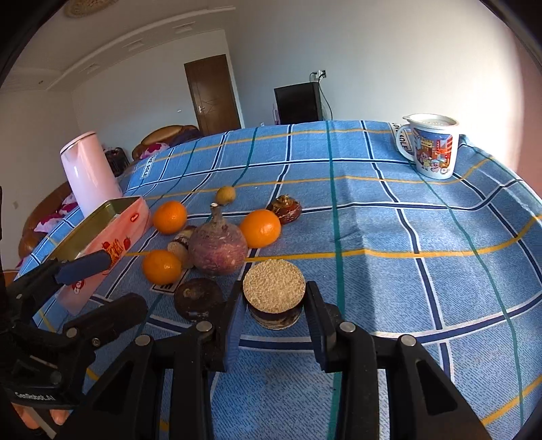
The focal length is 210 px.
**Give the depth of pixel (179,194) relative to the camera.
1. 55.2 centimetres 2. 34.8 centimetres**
2

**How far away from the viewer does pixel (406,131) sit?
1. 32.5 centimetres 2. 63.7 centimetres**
1

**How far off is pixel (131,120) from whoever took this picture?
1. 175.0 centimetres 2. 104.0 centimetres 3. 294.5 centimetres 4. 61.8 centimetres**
3

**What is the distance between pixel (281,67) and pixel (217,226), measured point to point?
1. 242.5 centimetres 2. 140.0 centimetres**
1

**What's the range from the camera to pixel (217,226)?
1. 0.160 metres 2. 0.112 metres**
1

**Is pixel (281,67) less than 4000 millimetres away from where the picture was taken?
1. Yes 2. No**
1

